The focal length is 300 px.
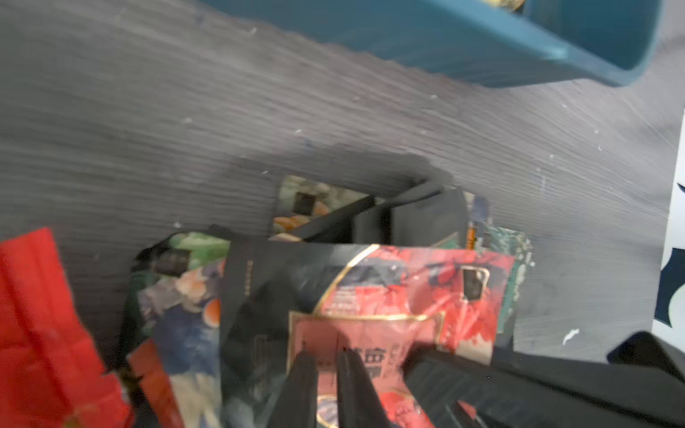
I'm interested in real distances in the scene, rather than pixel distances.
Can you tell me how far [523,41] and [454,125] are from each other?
0.084 m

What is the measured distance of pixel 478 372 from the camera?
93 millimetres

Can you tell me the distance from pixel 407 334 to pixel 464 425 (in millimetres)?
34

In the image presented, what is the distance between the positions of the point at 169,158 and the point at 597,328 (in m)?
0.431

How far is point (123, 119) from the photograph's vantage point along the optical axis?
8.6 cm

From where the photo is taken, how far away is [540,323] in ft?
0.874

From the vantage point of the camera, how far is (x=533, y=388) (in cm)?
8.9

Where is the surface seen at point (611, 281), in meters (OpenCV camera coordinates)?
(0.293, 0.069, 0.356)

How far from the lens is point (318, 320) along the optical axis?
0.087 m

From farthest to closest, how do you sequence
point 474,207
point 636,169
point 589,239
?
point 636,169
point 589,239
point 474,207

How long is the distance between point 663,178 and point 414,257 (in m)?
0.540

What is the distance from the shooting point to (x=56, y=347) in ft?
0.227

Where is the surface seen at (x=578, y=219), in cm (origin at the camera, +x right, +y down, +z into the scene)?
(21.0, 0.4, 28.7)

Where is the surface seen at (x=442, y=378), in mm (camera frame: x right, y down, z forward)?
(30, 46, 95)

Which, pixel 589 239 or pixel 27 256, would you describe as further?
pixel 589 239

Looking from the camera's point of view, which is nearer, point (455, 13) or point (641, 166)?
point (455, 13)

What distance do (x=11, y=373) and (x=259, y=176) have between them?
0.082m

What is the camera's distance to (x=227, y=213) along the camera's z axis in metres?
0.108

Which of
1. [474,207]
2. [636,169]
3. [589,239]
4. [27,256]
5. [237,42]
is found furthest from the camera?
[636,169]

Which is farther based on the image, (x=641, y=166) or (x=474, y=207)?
(x=641, y=166)

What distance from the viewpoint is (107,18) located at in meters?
0.081

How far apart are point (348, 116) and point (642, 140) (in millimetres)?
418

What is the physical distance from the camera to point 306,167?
125mm
